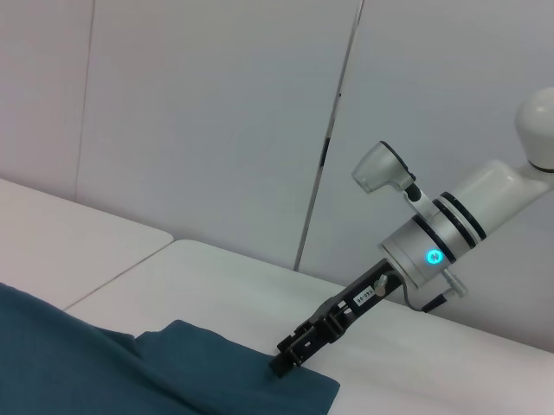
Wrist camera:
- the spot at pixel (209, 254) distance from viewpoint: 78.4 centimetres.
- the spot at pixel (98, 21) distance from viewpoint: 78.4 centimetres.
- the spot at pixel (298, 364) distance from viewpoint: 50.6 centimetres.
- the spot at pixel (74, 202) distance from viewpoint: 88.1 centimetres.
